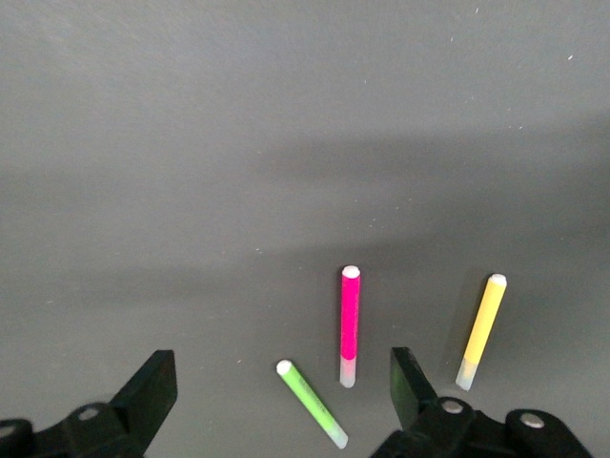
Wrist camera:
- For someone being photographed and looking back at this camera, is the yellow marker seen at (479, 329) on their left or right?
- Left
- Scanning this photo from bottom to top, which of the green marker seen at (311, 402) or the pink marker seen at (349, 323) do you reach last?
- The pink marker
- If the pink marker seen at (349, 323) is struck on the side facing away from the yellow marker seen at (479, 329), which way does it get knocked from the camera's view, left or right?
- Right
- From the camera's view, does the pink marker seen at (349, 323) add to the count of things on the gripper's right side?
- Yes
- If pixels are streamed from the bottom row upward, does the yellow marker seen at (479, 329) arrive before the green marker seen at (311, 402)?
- No
